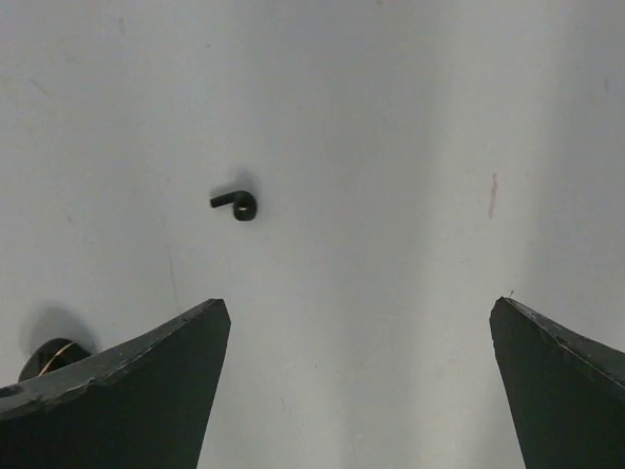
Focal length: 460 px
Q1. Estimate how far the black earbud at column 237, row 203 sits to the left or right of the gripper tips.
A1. left by 74 mm

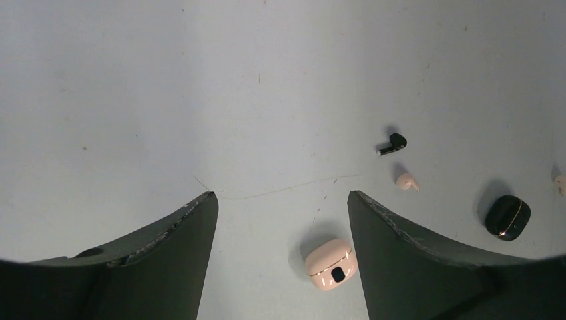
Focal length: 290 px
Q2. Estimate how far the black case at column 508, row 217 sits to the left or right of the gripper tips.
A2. right by 261 mm

